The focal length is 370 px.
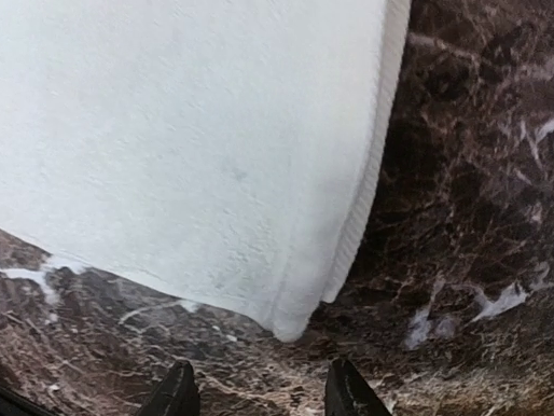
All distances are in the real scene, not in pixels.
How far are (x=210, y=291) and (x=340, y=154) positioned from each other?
0.203 feet

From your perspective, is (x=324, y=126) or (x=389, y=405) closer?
(x=324, y=126)

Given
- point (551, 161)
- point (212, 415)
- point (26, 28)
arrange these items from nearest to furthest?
1. point (551, 161)
2. point (26, 28)
3. point (212, 415)

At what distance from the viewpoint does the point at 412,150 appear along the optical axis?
96 mm

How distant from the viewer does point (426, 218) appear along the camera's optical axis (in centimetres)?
10.0

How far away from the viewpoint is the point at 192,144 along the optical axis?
0.108 meters

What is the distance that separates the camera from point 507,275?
0.098 m

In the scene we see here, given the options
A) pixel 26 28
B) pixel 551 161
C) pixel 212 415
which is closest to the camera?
pixel 551 161

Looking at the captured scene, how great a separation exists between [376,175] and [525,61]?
0.182 ft

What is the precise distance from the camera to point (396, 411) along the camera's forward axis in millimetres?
119

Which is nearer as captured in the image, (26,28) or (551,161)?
(551,161)

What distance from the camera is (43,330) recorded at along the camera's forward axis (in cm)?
15.2

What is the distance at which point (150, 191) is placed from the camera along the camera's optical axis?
11.5cm

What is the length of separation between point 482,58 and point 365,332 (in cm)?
8.9

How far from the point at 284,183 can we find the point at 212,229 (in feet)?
0.089

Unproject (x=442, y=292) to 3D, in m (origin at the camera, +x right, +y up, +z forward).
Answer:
(0.051, -0.026, 0.104)

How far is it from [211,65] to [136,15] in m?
0.032

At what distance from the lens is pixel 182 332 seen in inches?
5.08

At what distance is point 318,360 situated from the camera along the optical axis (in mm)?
120

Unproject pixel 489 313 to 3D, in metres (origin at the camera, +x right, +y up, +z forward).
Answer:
(0.068, -0.034, 0.102)

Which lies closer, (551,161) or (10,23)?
(551,161)

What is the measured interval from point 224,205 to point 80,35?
79 millimetres

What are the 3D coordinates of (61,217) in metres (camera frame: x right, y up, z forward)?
(-0.084, -0.004, 0.128)
